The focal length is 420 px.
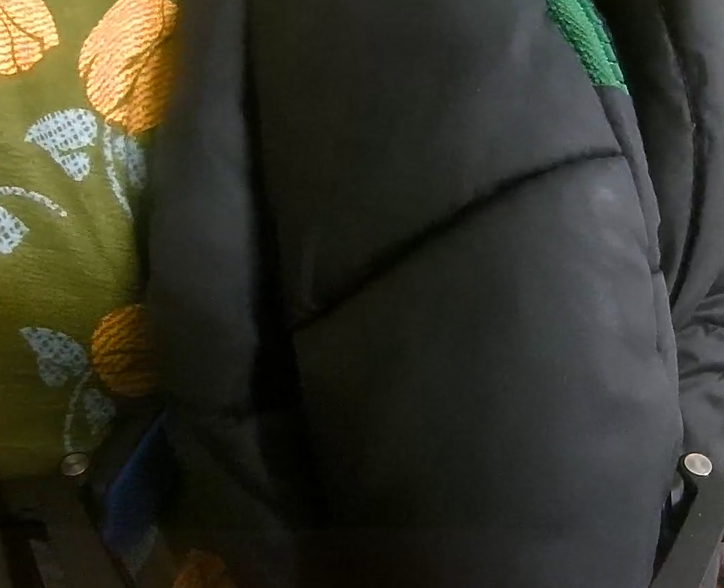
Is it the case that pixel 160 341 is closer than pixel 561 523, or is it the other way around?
pixel 561 523

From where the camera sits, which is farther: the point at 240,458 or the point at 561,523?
the point at 240,458

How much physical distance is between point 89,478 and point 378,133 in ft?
0.257

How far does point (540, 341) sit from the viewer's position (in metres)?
0.051

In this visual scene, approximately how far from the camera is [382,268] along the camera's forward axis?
0.202 ft

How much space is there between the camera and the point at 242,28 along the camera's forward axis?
70mm

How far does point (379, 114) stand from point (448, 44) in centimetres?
1.5

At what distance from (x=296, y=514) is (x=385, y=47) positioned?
0.257 ft

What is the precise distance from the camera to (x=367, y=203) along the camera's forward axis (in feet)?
0.200

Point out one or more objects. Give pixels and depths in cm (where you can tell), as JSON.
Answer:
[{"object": "black puffer jacket", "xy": [442, 237], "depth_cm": 5.7}, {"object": "green zip tape", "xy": [567, 5]}]

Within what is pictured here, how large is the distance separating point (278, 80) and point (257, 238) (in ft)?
0.095

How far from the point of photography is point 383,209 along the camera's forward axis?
60 millimetres

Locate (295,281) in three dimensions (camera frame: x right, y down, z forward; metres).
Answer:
(-0.011, -0.002, 0.068)

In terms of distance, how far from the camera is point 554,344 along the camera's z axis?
0.051 meters

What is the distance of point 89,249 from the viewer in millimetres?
71

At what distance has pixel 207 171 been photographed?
0.069 m

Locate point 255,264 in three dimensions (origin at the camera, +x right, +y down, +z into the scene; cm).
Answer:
(-1.8, -0.5, 6.9)

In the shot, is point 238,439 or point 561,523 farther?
point 238,439
